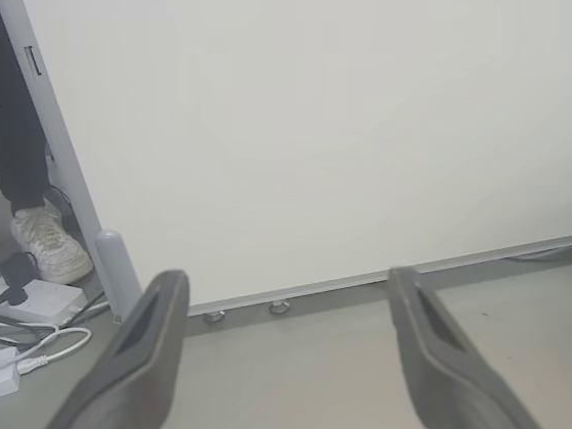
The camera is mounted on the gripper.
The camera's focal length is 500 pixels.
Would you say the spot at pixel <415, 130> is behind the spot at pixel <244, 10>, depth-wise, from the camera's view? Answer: yes
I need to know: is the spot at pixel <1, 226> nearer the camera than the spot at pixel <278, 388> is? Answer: no
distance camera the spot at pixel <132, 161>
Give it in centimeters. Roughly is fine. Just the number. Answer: 72
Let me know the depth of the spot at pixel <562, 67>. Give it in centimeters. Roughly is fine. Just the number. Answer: 74
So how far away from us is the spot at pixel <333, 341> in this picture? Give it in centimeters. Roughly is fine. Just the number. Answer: 85
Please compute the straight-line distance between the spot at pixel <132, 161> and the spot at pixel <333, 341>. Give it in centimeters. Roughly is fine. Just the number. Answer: 44
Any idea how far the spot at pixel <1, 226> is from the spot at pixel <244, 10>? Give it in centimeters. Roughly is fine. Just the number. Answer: 107
